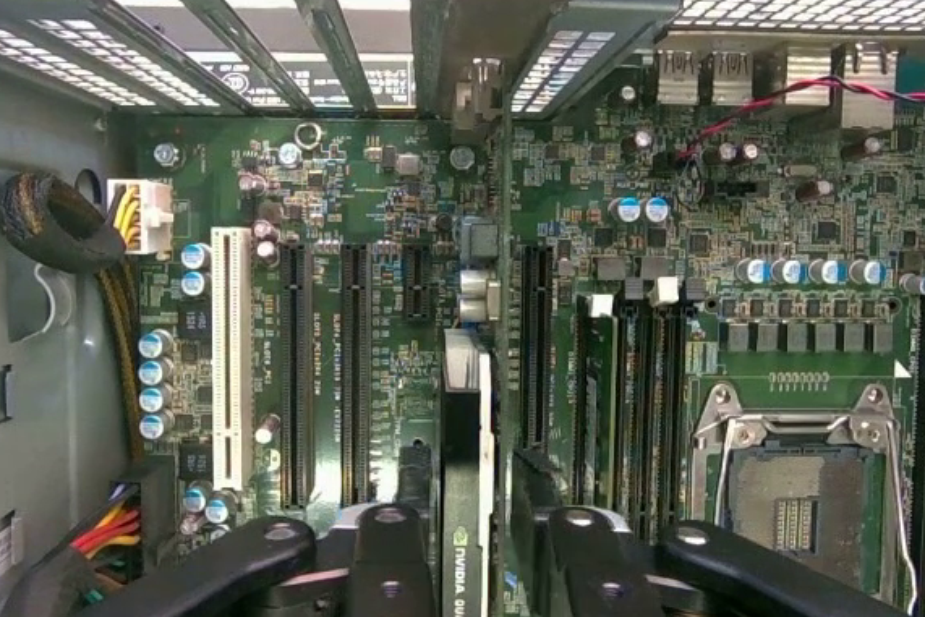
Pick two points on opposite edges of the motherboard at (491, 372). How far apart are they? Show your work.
True size ~ 27.2 cm
Edges: (146, 388), (921, 354)
Size in pixels = sqrt((921 - 146)**2 + (388 - 354)**2) = 776 px
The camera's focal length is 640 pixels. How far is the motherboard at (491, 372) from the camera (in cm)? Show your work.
Depth = focal length * true size / size in pixels = 640 * 27.2 / 776 = 22.4 cm
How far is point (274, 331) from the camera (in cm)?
21.7
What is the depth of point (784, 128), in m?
0.221
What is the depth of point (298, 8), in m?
0.119
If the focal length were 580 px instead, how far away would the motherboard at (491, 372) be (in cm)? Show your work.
Depth = focal length * true size / size in pixels = 580 * 27.2 / 776 = 20.3 cm
